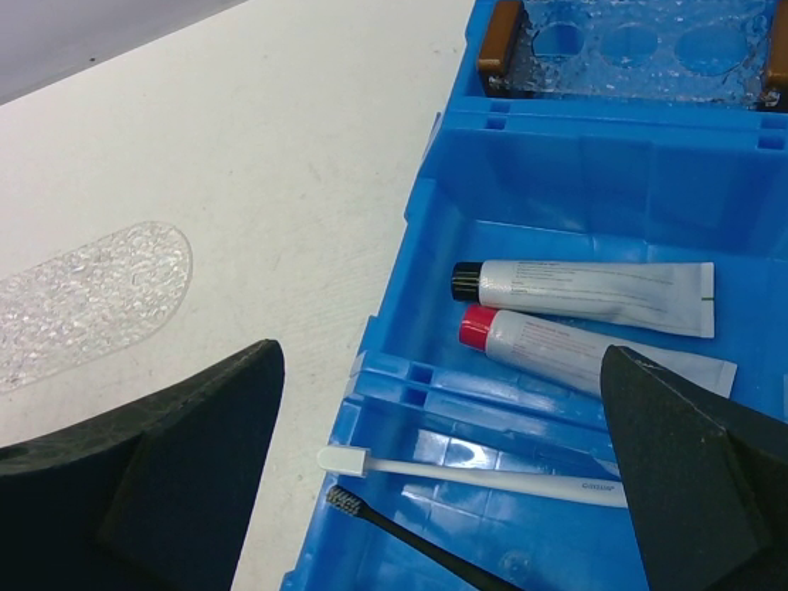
1. What is the lateral distance, with direction, from the gripper tips to the white toothbrush? A rough figure will do.
Left: 51 millimetres.
2. What is the lateral distance, with direction, from the gripper tips to the blue bin near column 581, row 180? A rough figure will do.
Right: 79 millimetres.
3. How far is the blue bin near column 581, row 180 beyond where the jaws currently end, along the gripper axis? A rough figure will do.
175 millimetres.
4. Camera-to-white toothbrush range? A rough figure will do.
299 millimetres.
